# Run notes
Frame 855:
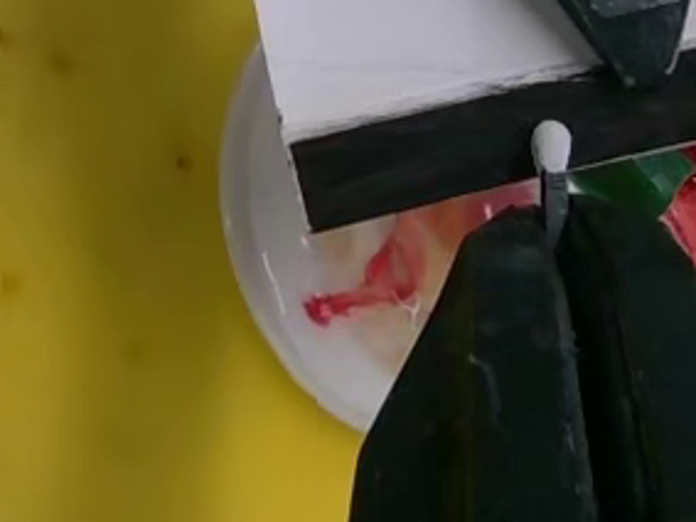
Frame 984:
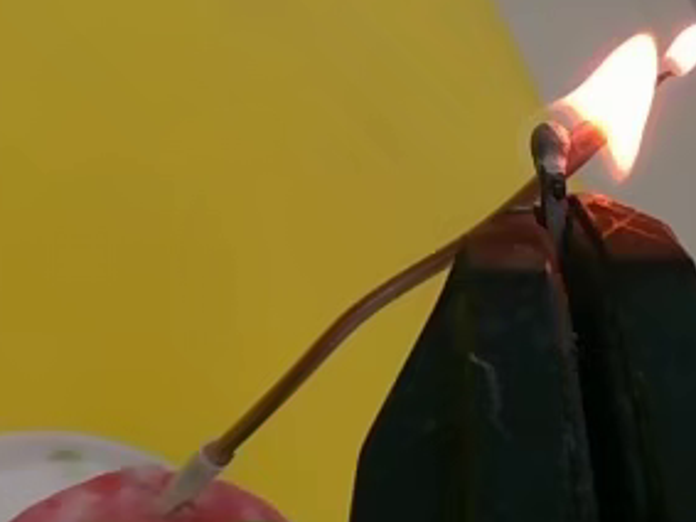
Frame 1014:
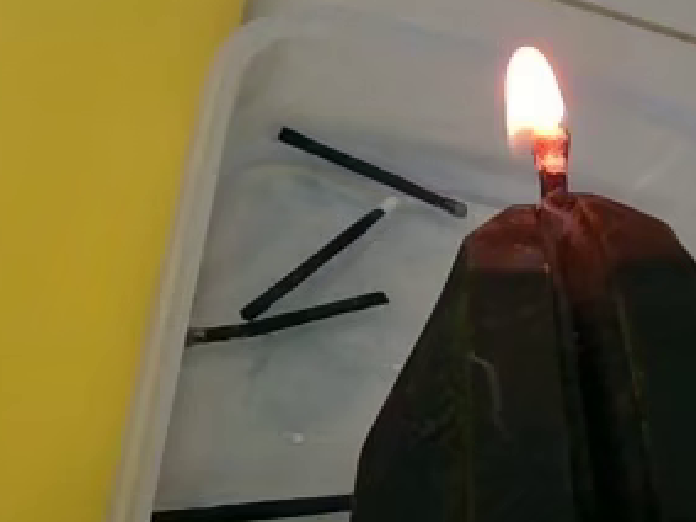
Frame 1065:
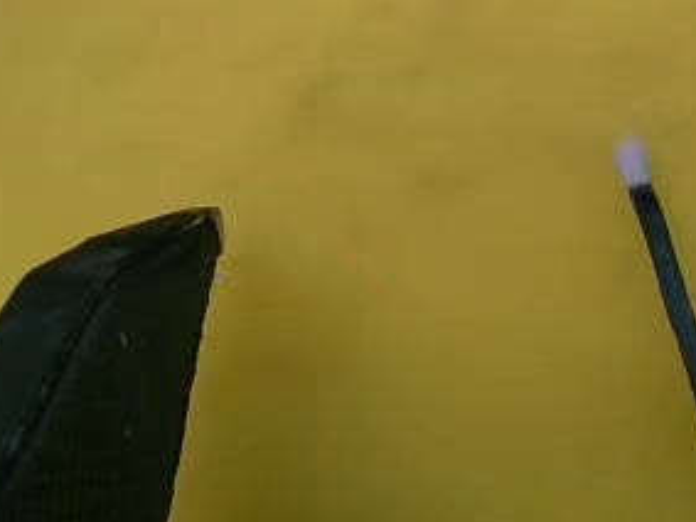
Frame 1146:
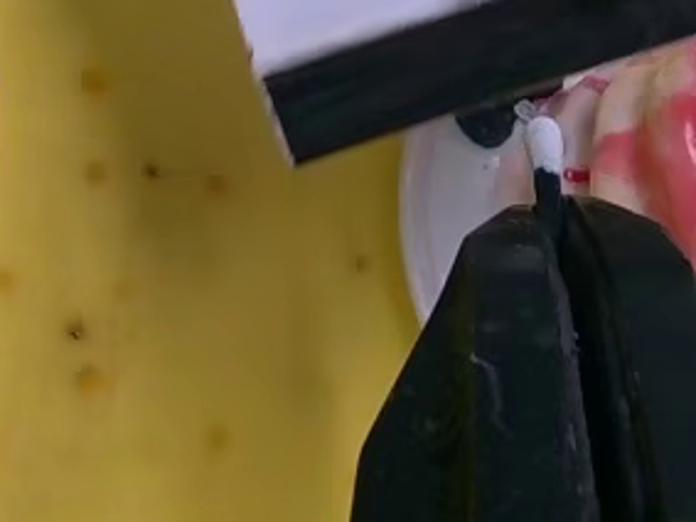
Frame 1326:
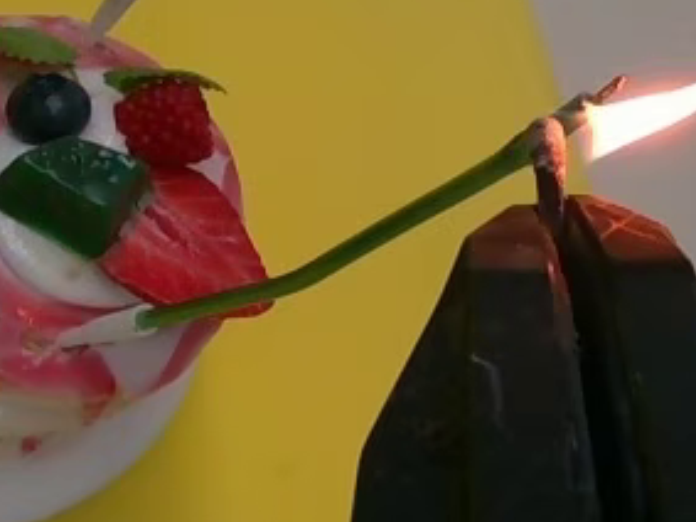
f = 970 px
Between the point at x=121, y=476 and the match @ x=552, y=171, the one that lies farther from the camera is the point at x=121, y=476.
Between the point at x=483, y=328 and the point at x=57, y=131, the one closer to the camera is the point at x=483, y=328.
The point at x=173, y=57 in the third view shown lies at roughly 0.260 m from the camera.
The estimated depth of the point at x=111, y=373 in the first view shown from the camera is 0.207 m.
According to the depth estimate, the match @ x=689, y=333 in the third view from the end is 0.112 m from the camera.
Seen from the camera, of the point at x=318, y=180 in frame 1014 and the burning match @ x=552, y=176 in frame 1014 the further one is the point at x=318, y=180 in frame 1014.
